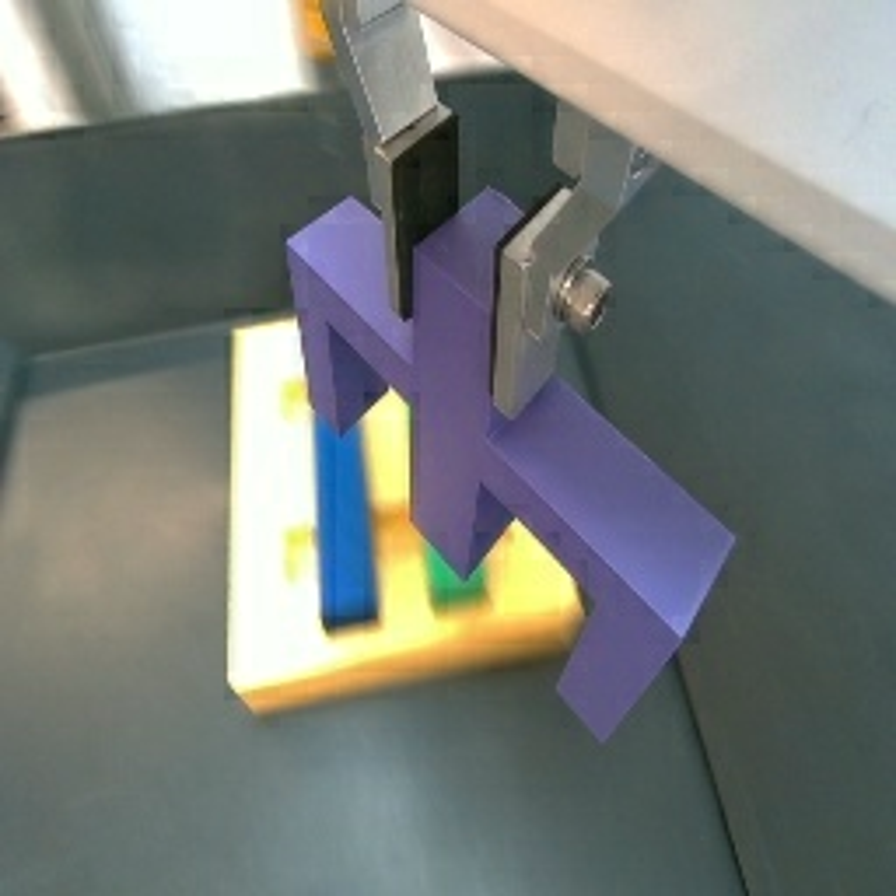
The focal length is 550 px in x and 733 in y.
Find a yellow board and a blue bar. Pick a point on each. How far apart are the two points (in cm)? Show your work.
Yellow board: pixel (281, 656), depth ≈ 34.8 cm
Blue bar: pixel (344, 516), depth ≈ 36.0 cm
Difference across the image ≈ 7.7 cm
Depth difference = 36.0 - 34.8 = 1.2 cm
Distance = √(difference across the image² + depth difference²) = √(7.7² + 1.2²) = 7.8 cm
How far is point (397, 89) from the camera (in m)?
0.12
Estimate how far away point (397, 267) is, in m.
0.14
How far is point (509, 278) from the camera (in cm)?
11.2
